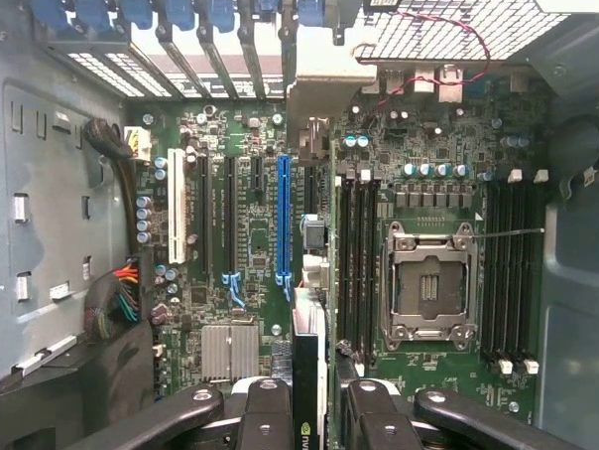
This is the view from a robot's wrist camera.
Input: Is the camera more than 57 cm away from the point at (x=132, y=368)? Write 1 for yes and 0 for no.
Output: 0
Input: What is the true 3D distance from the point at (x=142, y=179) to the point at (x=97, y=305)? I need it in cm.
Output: They're about 10.6 cm apart.
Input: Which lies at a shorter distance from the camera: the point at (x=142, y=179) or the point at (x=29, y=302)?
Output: The point at (x=29, y=302).
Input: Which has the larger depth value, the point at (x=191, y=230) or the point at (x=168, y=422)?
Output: That's the point at (x=191, y=230).
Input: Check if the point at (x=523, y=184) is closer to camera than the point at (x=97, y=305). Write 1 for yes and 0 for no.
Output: 0
